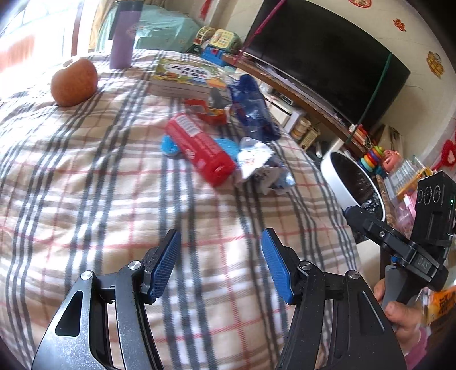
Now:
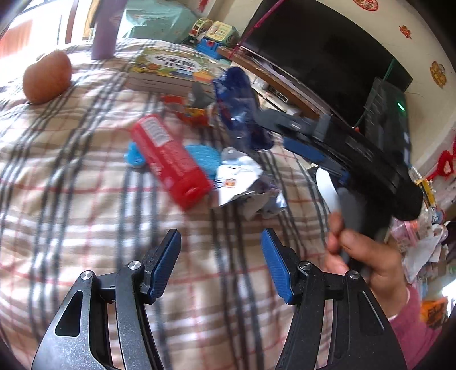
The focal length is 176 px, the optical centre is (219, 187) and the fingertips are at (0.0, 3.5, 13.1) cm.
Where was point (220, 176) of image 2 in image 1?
[240, 160]
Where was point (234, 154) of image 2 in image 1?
[251, 141]
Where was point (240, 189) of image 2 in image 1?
[258, 165]
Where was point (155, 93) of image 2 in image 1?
[176, 98]
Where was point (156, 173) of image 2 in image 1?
[189, 158]
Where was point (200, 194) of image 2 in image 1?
[226, 173]
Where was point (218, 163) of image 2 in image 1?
[237, 151]
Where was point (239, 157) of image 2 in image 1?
[255, 144]
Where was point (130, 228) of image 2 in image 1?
[171, 199]
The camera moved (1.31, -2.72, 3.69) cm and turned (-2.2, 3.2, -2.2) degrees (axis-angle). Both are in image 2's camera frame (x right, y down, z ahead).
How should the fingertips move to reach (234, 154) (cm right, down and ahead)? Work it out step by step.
Same point in image 1: (251, 141)
Lens distortion: small
Without the rotation = (251, 141) rotated by (2.2, -3.2, 2.2) degrees = (243, 135)
Parallax in y = 135 - 154 = -19 px
Pixels from centre = 135 - 187 = -52 px
Depth = (focal length * move down - pixels from centre * move ahead) / parallax = (176 * (-2.72) - (-52) * 3.69) / (-19) = (-478.72 - (-191.88)) / (-19) = -286.84 / (-19) = 15.1 cm
Right of the camera = (x - centre x) * depth / focal length = (234 - 219) * 15.1 / 176 = 1.3 cm
Down from the camera = (y - centre y) * depth / focal length = (154 - 187) * 15.1 / 176 = -2.8 cm
From the fingertips = (right, down, depth) - fingertips = (1.3, -2.8, 15.1) - (0.0, 3.5, 13.1) = (1.3, -6.3, 2.0) cm
Would closing now pinch that exact spot? no
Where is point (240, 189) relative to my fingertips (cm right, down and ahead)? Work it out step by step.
Same point in image 1: (258, 165)
Lens distortion: small
Without the rotation = (258, 165) rotated by (2.2, -3.2, 2.2) degrees = (249, 160)
Parallax in y = 160 - 189 = -29 px
Pixels from centre = 160 - 187 = -27 px
Depth = (focal length * move down - pixels from centre * move ahead) / parallax = (176 * (-2.72) - (-27) * 3.69) / (-29) = (-478.72 - (-99.63)) / (-29) = -379.09 / (-29) = 13.1 cm
Right of the camera = (x - centre x) * depth / focal length = (240 - 219) * 13.1 / 176 = 1.6 cm
Down from the camera = (y - centre y) * depth / focal length = (189 - 187) * 13.1 / 176 = 0.1 cm
From the fingertips = (right, down, depth) - fingertips = (1.6, 0.1, 13.1) - (0.0, 3.5, 13.1) = (1.6, -3.4, 0.0) cm
Would closing now pinch that exact spot? no
